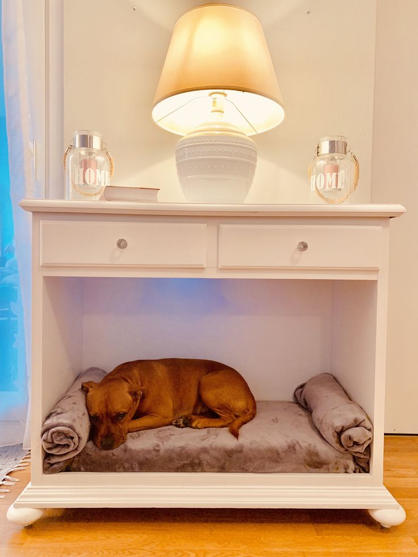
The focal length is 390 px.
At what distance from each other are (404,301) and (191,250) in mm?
1163

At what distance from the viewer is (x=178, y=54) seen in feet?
4.63

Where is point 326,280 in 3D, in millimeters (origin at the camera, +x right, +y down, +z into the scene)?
(508, 10, 1691)

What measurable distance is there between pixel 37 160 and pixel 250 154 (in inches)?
35.6

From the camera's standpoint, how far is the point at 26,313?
5.23 feet

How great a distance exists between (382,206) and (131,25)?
1267 millimetres

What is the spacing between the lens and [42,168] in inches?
63.9

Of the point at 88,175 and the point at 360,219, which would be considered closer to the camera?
the point at 360,219

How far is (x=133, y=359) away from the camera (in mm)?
1686

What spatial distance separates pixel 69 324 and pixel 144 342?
35 centimetres

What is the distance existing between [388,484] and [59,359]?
4.14ft

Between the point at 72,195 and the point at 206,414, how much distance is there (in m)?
0.95

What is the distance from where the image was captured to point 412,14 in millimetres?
1738

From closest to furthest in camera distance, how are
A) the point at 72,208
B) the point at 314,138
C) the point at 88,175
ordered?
the point at 72,208
the point at 88,175
the point at 314,138

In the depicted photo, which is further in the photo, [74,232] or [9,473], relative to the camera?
[9,473]

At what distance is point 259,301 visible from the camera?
169 cm

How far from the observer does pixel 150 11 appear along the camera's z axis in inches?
63.7

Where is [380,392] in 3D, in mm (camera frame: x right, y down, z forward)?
(527, 350, 1197)

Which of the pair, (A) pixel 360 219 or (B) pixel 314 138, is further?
(B) pixel 314 138

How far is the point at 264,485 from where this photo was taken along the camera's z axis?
119 centimetres

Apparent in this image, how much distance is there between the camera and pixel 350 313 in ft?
4.77

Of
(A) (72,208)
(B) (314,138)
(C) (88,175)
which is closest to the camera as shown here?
(A) (72,208)

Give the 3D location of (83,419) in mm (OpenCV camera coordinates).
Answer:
(-393, 442, 1220)
